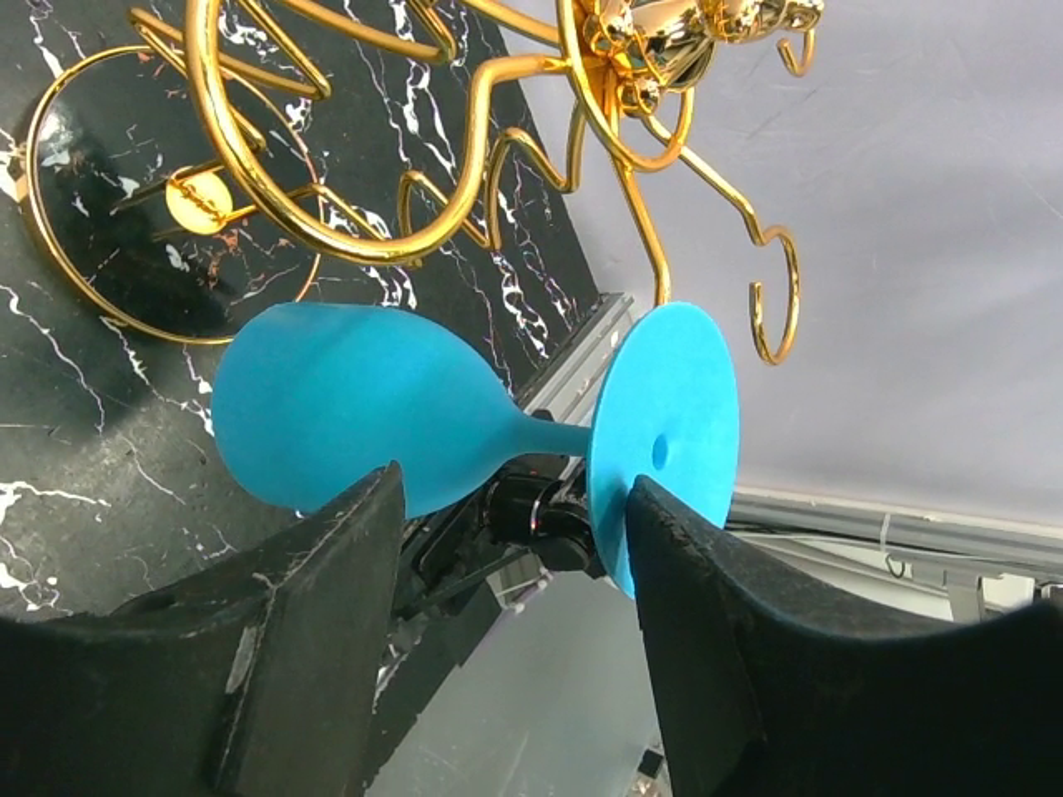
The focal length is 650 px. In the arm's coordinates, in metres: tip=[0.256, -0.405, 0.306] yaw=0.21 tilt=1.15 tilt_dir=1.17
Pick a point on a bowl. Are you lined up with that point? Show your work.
Bowl: at (341, 407)
Where the gripper would land, going straight down: (259, 453)
Offset right in the picture ~ 0.008 m
Offset up in the picture ~ 0.016 m
Picture right, in the arm's axes = (cos(yaw), sin(yaw)) = (cos(0.21), sin(0.21)) = (0.978, 0.208)
Picture up, in the arm's axes = (-sin(yaw), cos(yaw)) = (-0.208, 0.978)
Move = offset right * picture right + offset up * picture up = 0.008 * (0.978, 0.208) + 0.016 * (-0.208, 0.978) = (0.004, 0.017) m
Target = tip + move = (0.256, -0.405) + (0.004, 0.017) = (0.260, -0.388) m
Distance to move = sqrt(0.004**2 + 0.017**2) = 0.017 m
Lined up (within 0.02 m)? 0.017 < 0.02, so yes
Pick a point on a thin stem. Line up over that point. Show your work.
Thin stem: at (548, 435)
Where the gripper would land, going straight down: (259, 453)
Offset right in the picture ~ 0.034 m
Offset up in the picture ~ 0.008 m
Picture right, in the arm's axes = (cos(yaw), sin(yaw)) = (cos(0.21), sin(0.21)) = (0.978, 0.208)
Picture up, in the arm's axes = (-sin(yaw), cos(yaw)) = (-0.208, 0.978)
Move = offset right * picture right + offset up * picture up = 0.034 * (0.978, 0.208) + 0.008 * (-0.208, 0.978) = (0.032, 0.015) m
Target = tip + move = (0.256, -0.405) + (0.032, 0.015) = (0.288, -0.390) m
Distance to move = sqrt(0.032**2 + 0.015**2) = 0.035 m
Lined up to begin with (within 0.02 m)? 0.035 >= 0.02, so no
